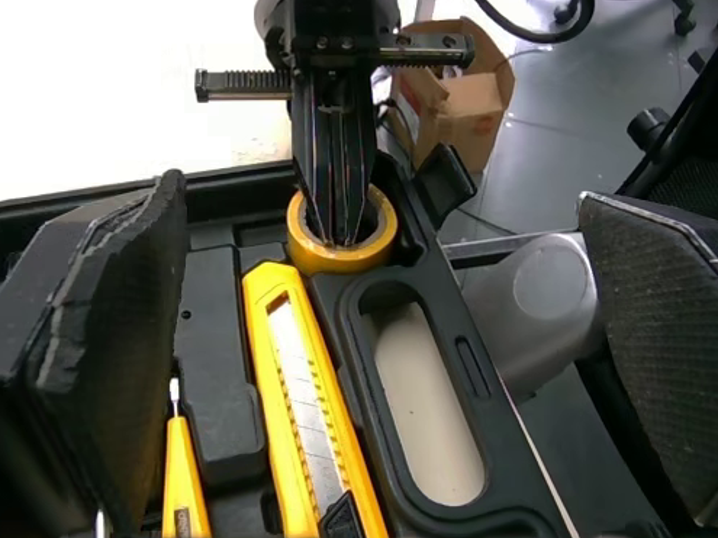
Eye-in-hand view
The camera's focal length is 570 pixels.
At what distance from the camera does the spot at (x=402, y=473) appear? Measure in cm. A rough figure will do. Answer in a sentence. In camera coordinates, the spot at (x=402, y=473) has a depth of 19 centimeters.
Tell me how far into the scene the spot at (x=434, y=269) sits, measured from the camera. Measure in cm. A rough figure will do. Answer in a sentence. Measured from the camera, the spot at (x=434, y=269) is 24 centimeters away.
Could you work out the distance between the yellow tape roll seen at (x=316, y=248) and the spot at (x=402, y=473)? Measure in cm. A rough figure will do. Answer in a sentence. The straight-line distance between the yellow tape roll seen at (x=316, y=248) and the spot at (x=402, y=473) is 9 centimeters.
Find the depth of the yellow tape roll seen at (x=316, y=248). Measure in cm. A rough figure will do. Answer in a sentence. Seen from the camera, the yellow tape roll seen at (x=316, y=248) lies at a depth of 24 centimeters.
